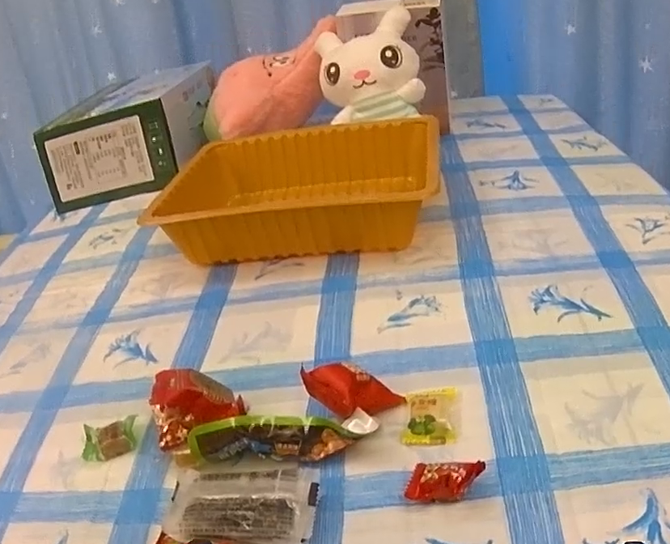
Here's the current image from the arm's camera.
Work out how far the surface at (53, 109) is from the camera's viewpoint. Tell me briefly.
The surface at (53, 109) sits about 125.6 cm away.
Order the surface at (142, 116) and the surface at (200, 498) by distance to the camera: which is closest? Tell me briefly.
The surface at (200, 498) is closer to the camera.
How far would I have to move to get from the surface at (142, 116) to the surface at (470, 217) in a straight line? Tell me briefly.
I get 44.6 cm.
Camera-to-surface at (470, 217) range? Tell me briefly.
Looks like 58.4 cm.
